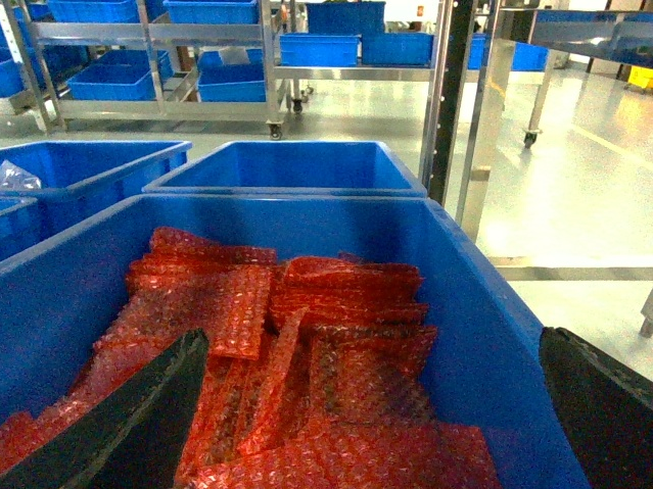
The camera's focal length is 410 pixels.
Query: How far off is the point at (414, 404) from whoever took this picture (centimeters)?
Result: The depth is 32.9 cm.
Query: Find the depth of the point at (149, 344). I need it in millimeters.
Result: I'd estimate 315 mm.
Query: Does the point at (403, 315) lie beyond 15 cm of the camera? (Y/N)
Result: Y
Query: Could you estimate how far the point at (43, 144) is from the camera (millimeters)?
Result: It's about 908 mm away.
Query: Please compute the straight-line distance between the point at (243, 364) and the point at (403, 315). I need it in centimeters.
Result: That's roughly 15.4 cm.
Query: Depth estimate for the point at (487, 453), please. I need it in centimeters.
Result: It's 23.0 cm away.
